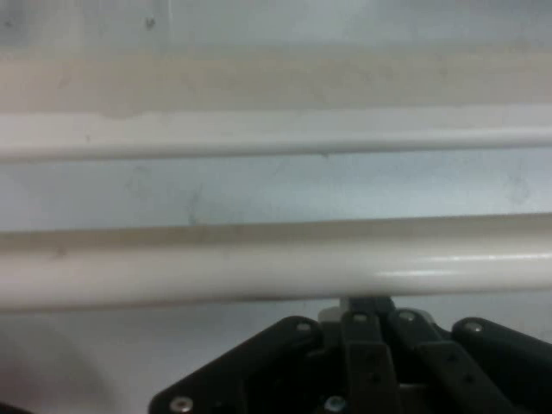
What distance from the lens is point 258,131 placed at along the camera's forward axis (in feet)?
0.381

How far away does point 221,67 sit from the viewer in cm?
12.2

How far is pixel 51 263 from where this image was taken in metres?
0.142

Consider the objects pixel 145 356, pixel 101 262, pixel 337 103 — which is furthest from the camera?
pixel 145 356

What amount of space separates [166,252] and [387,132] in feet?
0.226

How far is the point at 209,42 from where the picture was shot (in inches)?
11.63

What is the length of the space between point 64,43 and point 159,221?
0.116 m

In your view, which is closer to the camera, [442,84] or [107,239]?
[442,84]

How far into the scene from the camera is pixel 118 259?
0.473ft

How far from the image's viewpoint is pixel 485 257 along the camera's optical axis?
0.484 feet

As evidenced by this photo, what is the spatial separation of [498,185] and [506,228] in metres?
0.140

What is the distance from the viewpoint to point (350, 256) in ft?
0.478

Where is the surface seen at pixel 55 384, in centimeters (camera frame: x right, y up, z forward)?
(-10.4, -8.4, 24.8)

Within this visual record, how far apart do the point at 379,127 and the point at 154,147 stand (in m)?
0.050

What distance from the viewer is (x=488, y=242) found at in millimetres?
149

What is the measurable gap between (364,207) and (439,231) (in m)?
0.125

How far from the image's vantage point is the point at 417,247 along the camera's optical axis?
147mm

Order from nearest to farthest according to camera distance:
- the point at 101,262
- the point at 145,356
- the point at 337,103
the point at 337,103, the point at 101,262, the point at 145,356

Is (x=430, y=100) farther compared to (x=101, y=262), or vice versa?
(x=101, y=262)

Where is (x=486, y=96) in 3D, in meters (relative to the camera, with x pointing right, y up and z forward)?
(0.048, 0.025, 0.121)

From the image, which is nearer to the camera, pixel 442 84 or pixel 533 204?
pixel 442 84

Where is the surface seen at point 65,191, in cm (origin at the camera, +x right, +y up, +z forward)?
(-11.0, 0.8, 27.4)
